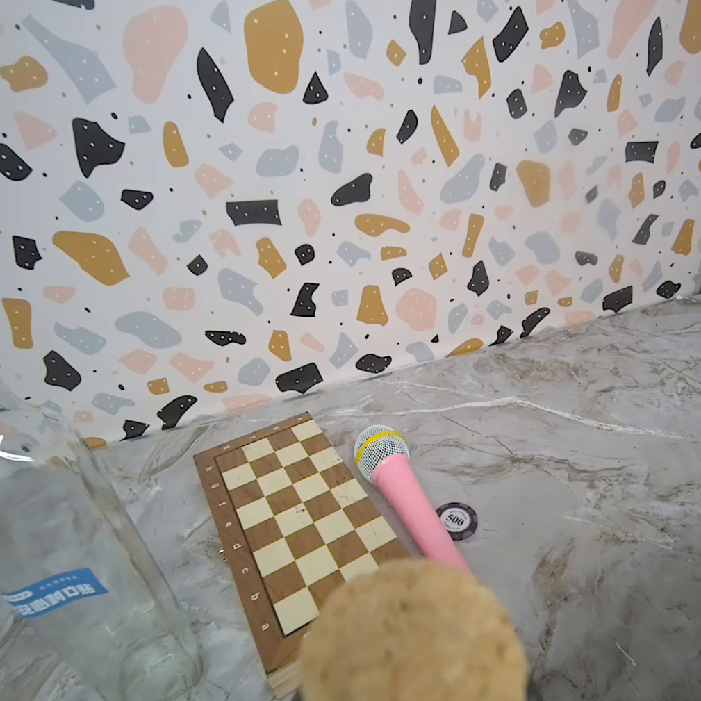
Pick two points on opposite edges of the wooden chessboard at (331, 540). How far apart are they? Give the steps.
Actual size ≈ 12.0 cm
Opposite edges: (233, 576), (385, 521)
Size in the image = √((385 - 233)² + (576 - 521)²) = 162 px
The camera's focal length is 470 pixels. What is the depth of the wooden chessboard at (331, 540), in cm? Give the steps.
Depth = focal length · actual size / size in the image = 470 · 12.0 / 162 = 34.8 cm
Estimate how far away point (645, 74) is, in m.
0.563
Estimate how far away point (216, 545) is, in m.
0.410
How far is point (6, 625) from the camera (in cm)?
36.4
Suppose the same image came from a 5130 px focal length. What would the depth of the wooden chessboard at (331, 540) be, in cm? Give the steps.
Depth = focal length · actual size / size in the image = 5130 · 12.0 / 162 = 380.0 cm
